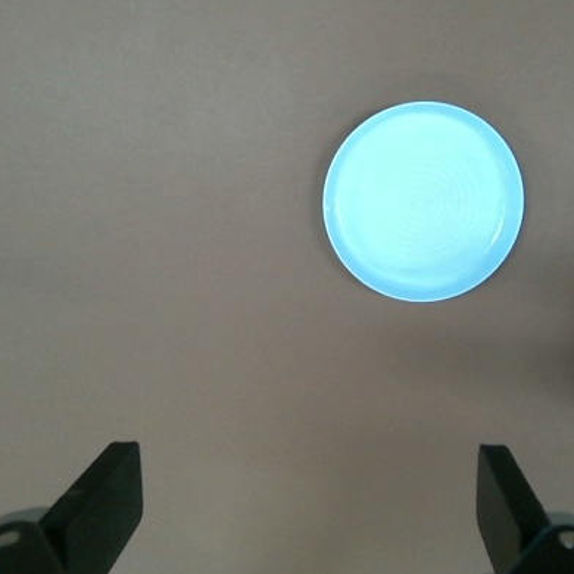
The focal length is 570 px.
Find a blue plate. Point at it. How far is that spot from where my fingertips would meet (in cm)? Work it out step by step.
Where the fingertips would meet: pixel (308, 476), depth ≈ 16.4 cm
Blue plate: pixel (424, 203), depth ≈ 54.3 cm
Ahead = object depth − fingertip depth = 54.3 − 16.4 = 37.9 cm
Right of the fingertips ≈ 8.6 cm
Down from the fingertips ≈ -11.6 cm
Total distance = √(ahead² + right² + down²) = √(37.9² + 8.6² + (-11.6)²) = 40.6 cm
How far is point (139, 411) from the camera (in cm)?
59.1
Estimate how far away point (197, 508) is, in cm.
60.6
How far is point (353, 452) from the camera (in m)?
0.591
